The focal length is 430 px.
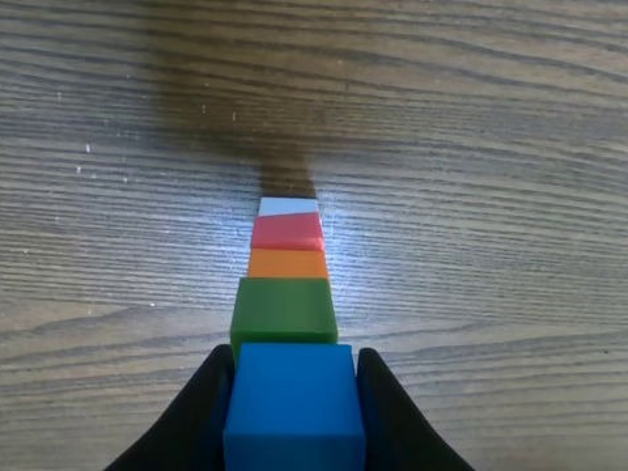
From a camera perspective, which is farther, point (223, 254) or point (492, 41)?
point (223, 254)

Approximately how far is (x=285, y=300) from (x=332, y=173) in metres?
0.096

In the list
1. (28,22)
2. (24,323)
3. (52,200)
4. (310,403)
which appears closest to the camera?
(310,403)

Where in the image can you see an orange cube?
(287, 263)

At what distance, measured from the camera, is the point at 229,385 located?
90 millimetres

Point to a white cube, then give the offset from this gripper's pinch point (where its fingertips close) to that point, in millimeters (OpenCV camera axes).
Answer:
(287, 207), offset (-7, -44, 86)

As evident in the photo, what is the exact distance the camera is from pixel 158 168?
0.613 ft

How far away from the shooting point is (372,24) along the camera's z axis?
17.3cm

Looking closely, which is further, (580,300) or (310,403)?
(580,300)

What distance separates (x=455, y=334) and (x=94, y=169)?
0.196 m

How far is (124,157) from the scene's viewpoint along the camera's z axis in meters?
0.184

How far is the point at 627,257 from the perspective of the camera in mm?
220

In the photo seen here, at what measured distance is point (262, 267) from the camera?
0.136 m

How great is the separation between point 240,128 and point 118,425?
184 millimetres

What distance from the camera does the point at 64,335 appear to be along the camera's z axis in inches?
8.46

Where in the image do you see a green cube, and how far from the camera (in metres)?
[285, 312], 0.106 metres

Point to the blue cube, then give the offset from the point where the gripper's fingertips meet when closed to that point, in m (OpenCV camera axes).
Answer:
(296, 408), offset (0.001, 0.001, -0.018)

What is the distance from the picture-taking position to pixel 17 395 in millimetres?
227

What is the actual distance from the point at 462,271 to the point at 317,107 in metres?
0.107

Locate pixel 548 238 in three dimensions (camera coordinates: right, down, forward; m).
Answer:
(0.114, 0.002, 0.213)

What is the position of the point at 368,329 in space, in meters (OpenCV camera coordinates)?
(0.028, 0.049, 0.225)
